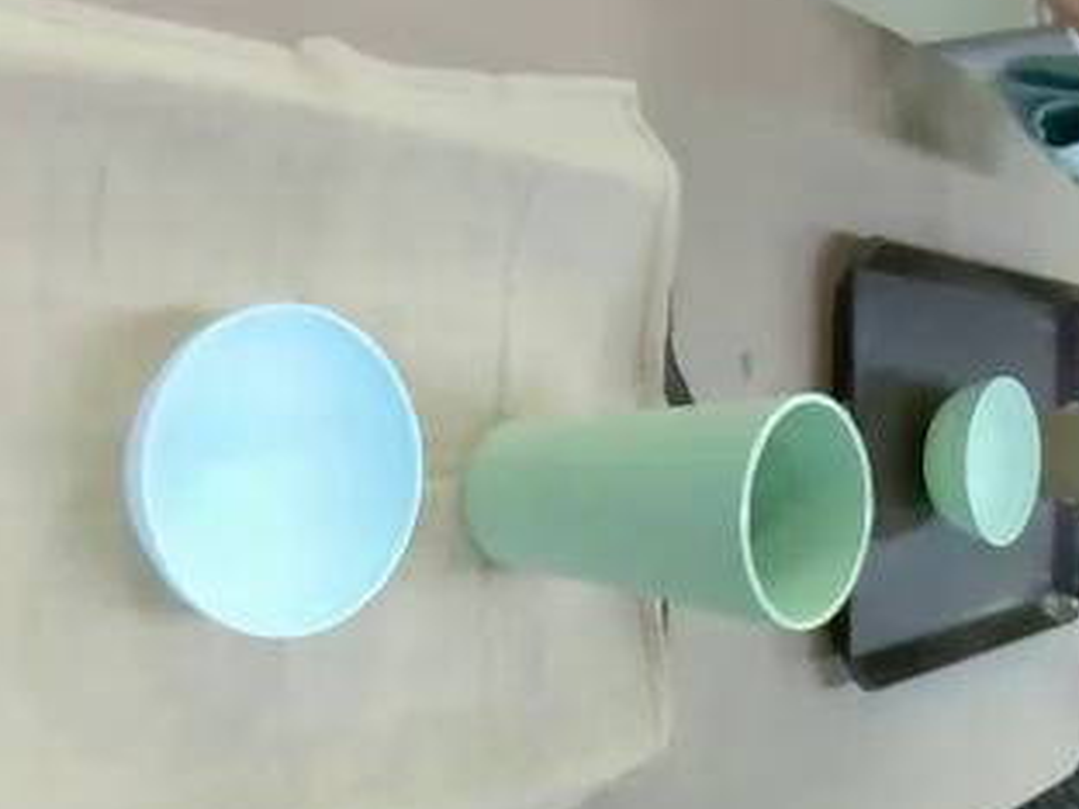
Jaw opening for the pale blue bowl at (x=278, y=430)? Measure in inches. Around 4.3 inches, I'd say.
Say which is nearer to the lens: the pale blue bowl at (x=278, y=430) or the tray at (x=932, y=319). Pretty sure it's the pale blue bowl.
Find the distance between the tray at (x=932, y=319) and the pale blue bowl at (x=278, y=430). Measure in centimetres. Just about 52.5 centimetres.
